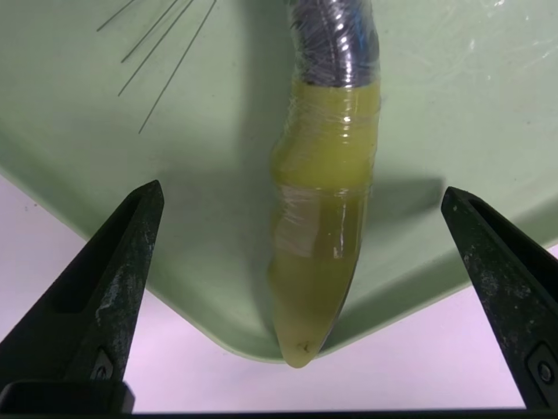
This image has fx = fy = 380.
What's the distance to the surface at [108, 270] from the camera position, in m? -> 0.083 m
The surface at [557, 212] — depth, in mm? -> 132 mm
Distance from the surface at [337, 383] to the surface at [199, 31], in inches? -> 6.7 in
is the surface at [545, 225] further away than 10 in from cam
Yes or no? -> no
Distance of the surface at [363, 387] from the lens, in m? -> 0.190 m
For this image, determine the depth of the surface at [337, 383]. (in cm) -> 18.9 cm
